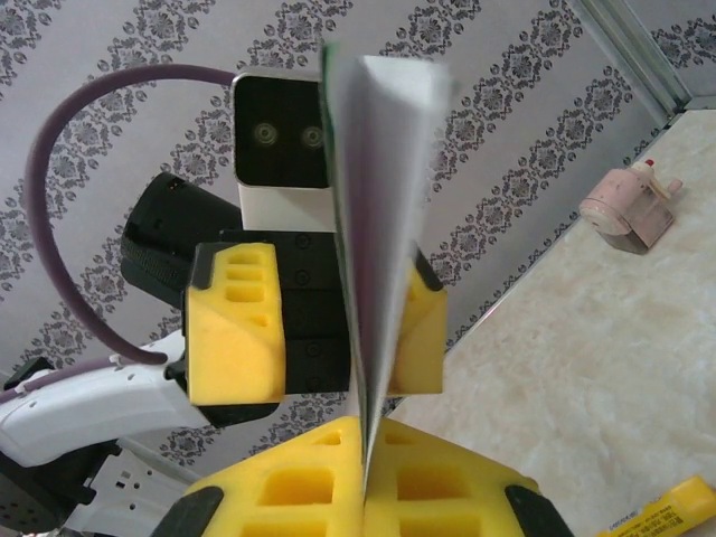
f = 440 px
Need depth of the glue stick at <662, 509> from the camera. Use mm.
322
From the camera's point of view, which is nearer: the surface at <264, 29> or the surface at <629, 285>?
surface at <629, 285>
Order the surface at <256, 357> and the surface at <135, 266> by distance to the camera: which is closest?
surface at <256, 357>
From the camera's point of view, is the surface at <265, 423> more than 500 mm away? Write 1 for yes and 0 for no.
1
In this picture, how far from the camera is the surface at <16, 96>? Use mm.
576
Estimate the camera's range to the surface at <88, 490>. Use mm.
388
